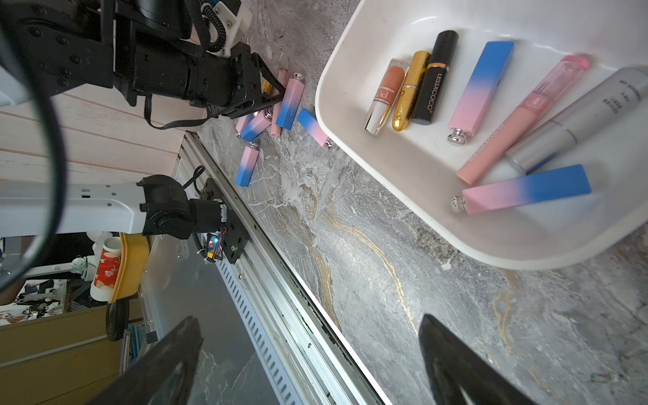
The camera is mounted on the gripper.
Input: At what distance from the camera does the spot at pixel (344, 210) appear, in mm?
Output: approximately 295 millimeters
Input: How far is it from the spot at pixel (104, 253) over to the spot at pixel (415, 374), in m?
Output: approximately 0.874 meters
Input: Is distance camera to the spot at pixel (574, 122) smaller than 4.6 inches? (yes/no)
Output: no
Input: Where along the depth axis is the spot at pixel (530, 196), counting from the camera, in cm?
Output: approximately 16.9 centimeters
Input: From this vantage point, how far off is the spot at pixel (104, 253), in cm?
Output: approximately 69.3 centimeters
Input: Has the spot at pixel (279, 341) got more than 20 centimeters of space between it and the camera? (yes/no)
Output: yes
